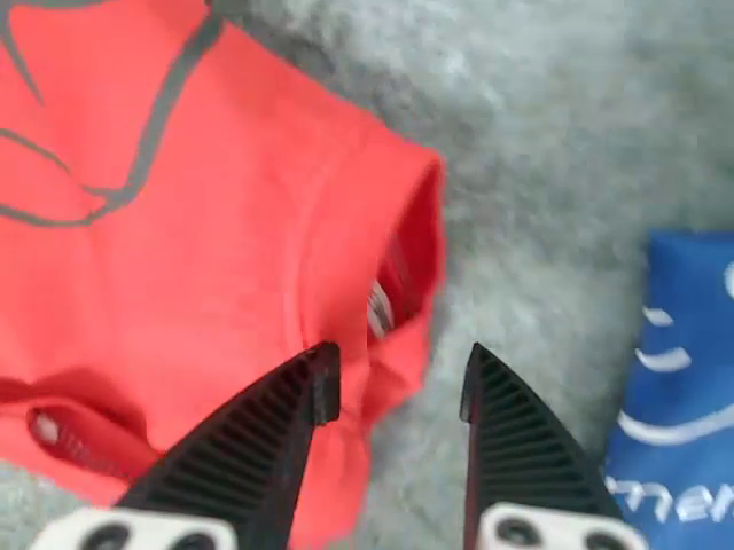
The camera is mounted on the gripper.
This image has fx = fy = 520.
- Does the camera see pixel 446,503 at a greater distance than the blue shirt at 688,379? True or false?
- true
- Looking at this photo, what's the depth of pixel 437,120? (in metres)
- I'd estimate 0.140 metres.
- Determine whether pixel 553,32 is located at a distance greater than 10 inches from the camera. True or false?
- false
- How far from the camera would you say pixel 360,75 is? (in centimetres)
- It's roughly 13.6 centimetres from the lens.
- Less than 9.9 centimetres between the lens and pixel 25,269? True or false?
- false
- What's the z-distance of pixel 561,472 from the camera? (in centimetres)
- The depth is 8.6 centimetres.
